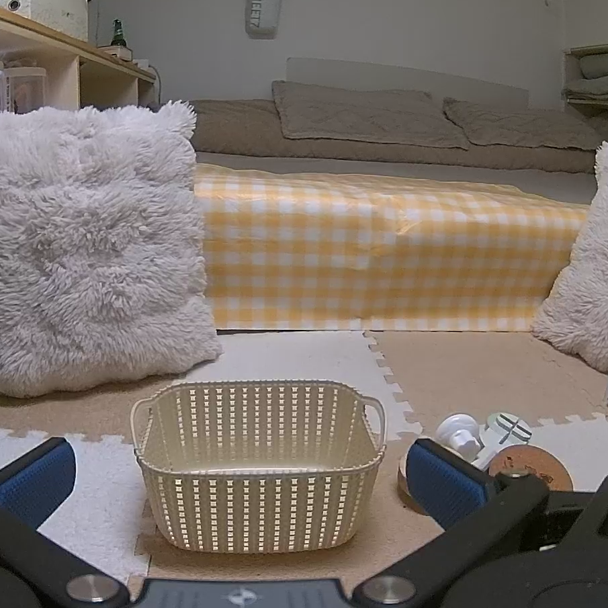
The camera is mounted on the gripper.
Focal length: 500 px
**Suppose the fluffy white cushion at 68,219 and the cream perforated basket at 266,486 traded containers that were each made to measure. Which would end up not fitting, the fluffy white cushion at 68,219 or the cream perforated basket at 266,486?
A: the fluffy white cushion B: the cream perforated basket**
A: the fluffy white cushion

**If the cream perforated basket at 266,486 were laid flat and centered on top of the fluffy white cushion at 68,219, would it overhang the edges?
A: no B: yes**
A: no

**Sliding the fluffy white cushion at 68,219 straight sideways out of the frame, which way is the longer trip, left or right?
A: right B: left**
A: right

